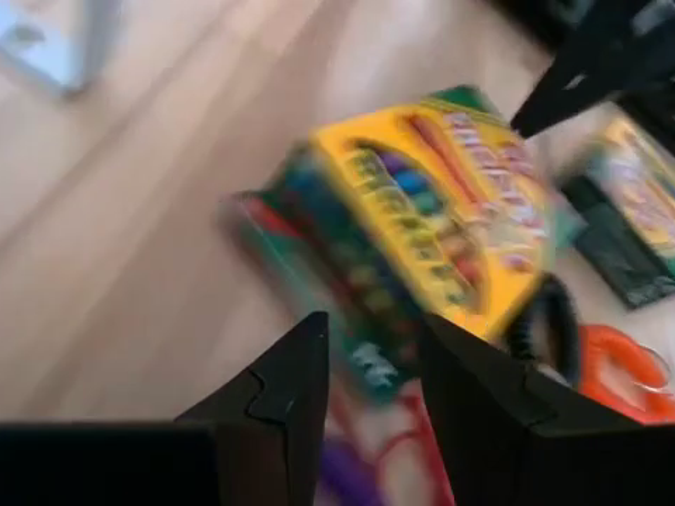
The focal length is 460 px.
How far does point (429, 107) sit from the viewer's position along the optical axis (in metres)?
0.154

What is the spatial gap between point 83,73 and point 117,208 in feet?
0.126

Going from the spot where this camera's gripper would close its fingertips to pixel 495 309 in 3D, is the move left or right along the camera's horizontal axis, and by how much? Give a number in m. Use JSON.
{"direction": "right", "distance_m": 0.034}

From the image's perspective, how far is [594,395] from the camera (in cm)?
17.0

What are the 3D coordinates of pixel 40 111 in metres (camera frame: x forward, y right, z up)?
(0.114, -0.075, 0.036)

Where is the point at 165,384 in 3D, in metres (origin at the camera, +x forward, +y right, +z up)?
(0.100, -0.038, -0.029)

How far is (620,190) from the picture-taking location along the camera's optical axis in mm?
213

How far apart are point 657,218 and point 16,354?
25.7cm

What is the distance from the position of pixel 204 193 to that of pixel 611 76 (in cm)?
14.5

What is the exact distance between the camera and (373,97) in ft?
0.633

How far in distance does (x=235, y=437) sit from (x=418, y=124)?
12.5 centimetres

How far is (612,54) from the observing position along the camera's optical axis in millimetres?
159

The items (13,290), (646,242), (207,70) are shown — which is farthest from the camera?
(646,242)

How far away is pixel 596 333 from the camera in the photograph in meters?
0.188

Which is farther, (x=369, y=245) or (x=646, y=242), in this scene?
(x=646, y=242)

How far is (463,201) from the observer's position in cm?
13.8

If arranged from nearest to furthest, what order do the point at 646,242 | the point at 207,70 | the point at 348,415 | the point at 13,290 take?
the point at 13,290, the point at 348,415, the point at 207,70, the point at 646,242

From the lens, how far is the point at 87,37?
0.110m

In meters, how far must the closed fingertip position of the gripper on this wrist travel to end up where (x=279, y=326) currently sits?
0.027

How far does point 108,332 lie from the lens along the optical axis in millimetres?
99

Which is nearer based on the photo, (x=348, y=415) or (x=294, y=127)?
(x=348, y=415)

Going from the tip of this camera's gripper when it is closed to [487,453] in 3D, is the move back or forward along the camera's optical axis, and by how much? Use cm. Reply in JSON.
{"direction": "back", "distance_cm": 4.1}

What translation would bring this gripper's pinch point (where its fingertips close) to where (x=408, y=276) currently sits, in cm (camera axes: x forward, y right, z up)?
(0.6, 0.9, 1.4)

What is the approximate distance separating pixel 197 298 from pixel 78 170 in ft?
0.143

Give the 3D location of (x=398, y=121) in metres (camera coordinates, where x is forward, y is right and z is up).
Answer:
(0.141, 0.019, 0.041)

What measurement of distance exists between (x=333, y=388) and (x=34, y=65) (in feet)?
0.377
